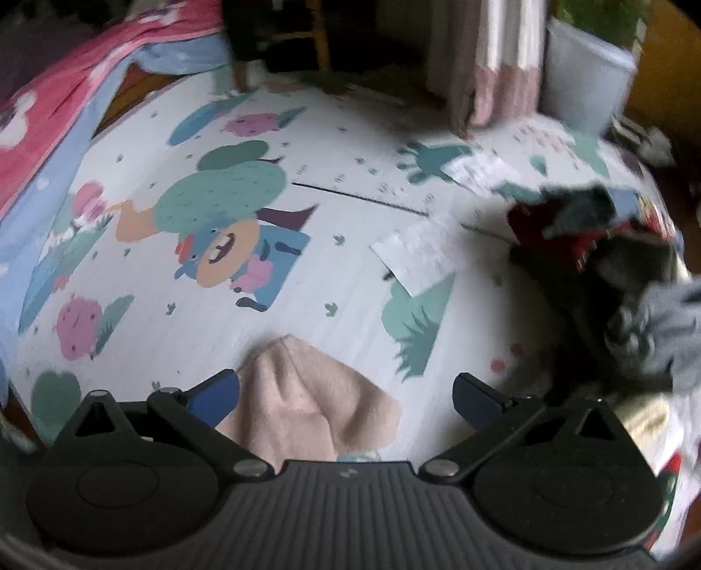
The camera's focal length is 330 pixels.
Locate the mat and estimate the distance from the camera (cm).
[131, 342], 51 centimetres
